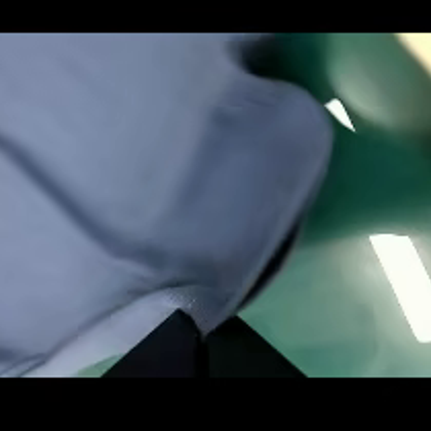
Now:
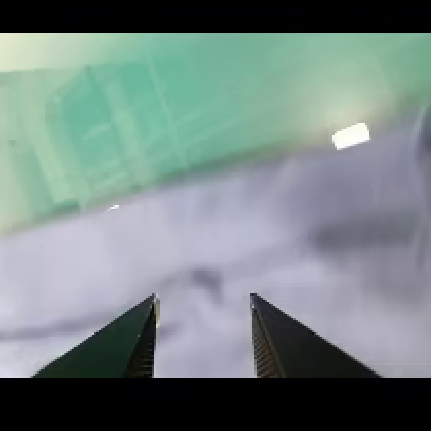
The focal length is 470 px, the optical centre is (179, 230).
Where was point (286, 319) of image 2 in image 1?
on the gripper
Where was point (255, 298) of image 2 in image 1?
on the gripper
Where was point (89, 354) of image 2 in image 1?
on the gripper
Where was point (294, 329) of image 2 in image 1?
on the gripper
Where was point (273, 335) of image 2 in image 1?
on the gripper
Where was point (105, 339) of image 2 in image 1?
on the gripper
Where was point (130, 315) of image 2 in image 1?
on the gripper
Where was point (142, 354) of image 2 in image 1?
on the gripper
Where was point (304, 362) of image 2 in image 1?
on the gripper
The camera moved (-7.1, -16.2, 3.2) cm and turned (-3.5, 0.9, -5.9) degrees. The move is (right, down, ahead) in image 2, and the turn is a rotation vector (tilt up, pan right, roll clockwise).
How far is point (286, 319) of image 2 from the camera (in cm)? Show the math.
In image 1: it moves with the camera, so can't triangulate
Depth ~ 16.8 cm
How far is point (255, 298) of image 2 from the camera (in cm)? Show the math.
In image 1: it moves with the camera, so can't triangulate
Depth ~ 19.3 cm
